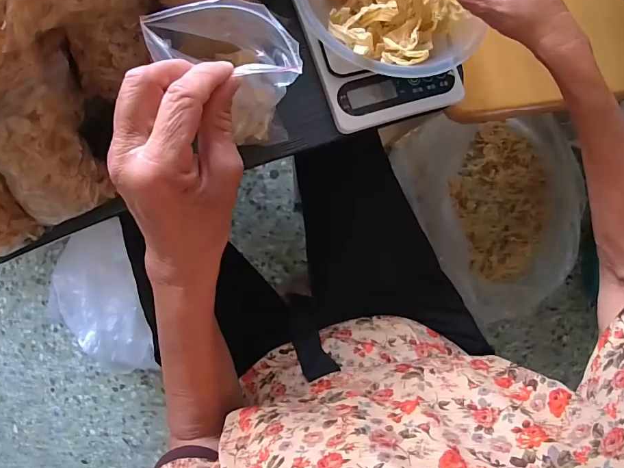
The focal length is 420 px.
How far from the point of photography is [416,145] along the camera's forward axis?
0.70 m

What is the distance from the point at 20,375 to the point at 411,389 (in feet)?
3.72

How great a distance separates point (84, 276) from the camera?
77.4 cm

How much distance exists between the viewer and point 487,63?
48.2 centimetres

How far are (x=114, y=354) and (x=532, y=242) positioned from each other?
3.230 ft

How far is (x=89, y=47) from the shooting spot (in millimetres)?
298

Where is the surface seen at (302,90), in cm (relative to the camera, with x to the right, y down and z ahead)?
(-1.0, -14.0, 39.6)

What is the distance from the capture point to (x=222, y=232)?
24.5 cm

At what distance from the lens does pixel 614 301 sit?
11.42 inches

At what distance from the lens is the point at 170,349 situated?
0.980 ft

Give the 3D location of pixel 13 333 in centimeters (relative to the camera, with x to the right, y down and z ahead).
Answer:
(-81.2, 27.2, 91.0)

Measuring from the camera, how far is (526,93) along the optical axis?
0.47 m

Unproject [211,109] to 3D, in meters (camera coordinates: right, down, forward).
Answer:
(-0.056, -0.069, 0.221)

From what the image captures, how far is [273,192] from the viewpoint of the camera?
0.91 meters

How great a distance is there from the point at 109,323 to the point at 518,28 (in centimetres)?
85.1
